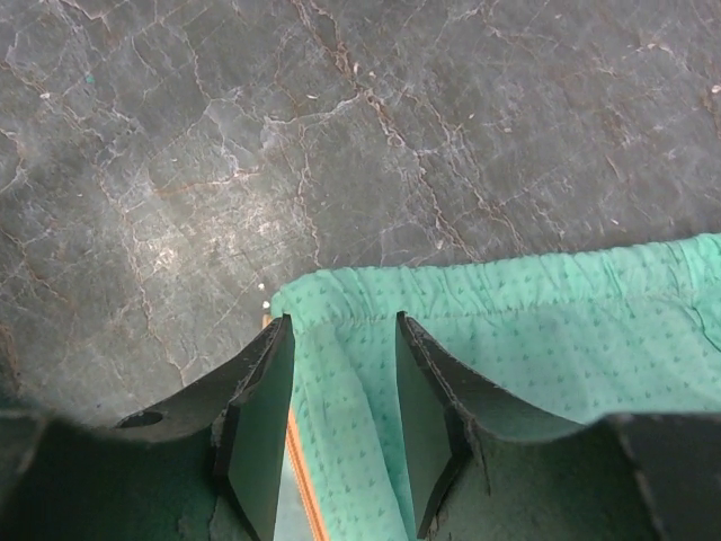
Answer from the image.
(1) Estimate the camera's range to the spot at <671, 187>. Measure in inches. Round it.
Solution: Estimated at 8 inches.
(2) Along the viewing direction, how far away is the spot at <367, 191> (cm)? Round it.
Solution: That's 19 centimetres.
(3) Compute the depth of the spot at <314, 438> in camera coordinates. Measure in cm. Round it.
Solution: Roughly 17 centimetres from the viewpoint.
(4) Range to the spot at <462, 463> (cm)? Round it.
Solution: Somewhere near 6 centimetres.
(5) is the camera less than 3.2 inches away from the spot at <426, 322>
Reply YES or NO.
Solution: NO.
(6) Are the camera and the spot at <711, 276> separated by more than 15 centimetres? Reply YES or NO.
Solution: YES.
